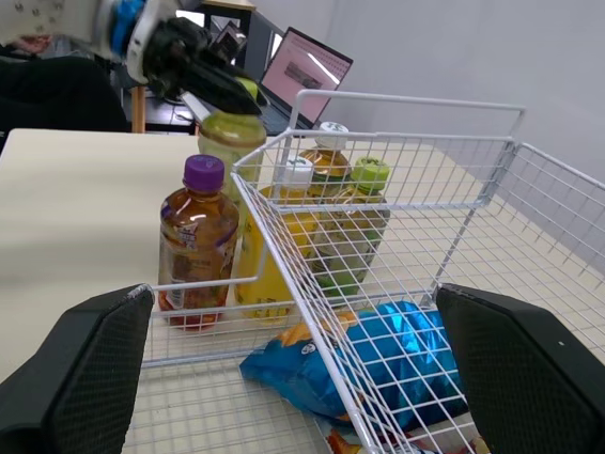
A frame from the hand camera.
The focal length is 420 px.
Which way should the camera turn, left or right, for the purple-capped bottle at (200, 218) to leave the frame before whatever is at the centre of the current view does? right
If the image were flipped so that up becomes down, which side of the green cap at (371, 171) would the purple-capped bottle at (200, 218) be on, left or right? left
